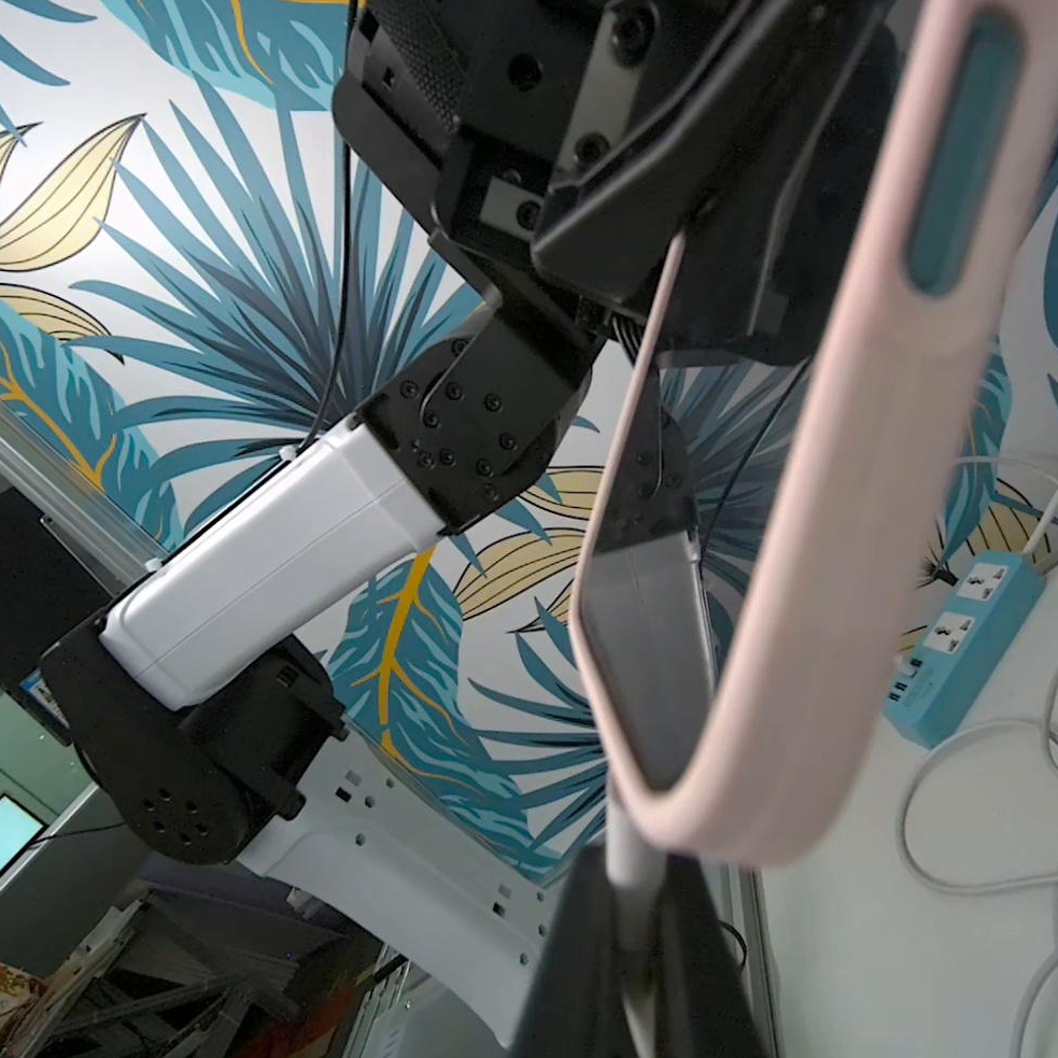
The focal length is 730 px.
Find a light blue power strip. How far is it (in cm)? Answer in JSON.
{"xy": [967, 637], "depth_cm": 55.5}
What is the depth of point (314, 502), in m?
0.298
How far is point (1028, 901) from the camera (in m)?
0.417
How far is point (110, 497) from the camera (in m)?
0.695
